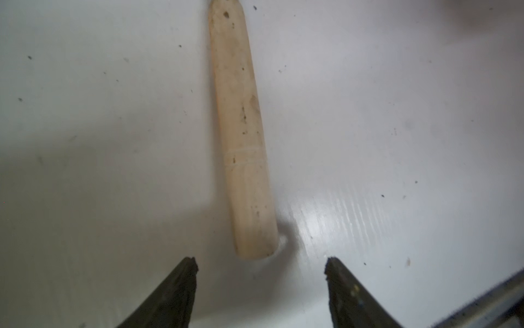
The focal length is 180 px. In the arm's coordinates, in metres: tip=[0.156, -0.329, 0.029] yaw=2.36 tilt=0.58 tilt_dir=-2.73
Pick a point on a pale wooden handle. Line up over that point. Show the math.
Pale wooden handle: pixel (255, 231)
Where the gripper would land: (255, 253)
Offset right in the picture ≈ -0.005 m
Offset up in the picture ≈ 0.019 m
Picture right, in the arm's axes = (cos(yaw), sin(yaw)) = (cos(2.36), sin(2.36)) = (-0.710, 0.704)
Picture up, in the arm's axes = (-sin(yaw), cos(yaw)) = (-0.704, -0.710)
Move = offset right · picture right + offset up · picture up = -0.005 · (-0.710, 0.704) + 0.019 · (-0.704, -0.710) = (-0.010, -0.017) m
New position = tip + move = (0.156, -0.329) + (-0.010, -0.017) = (0.146, -0.346) m
Distance to move = √((-0.010)² + (-0.017)²) = 0.01972 m
Already lined up (within 0.02 m)? 0.01972 < 0.02, so yes
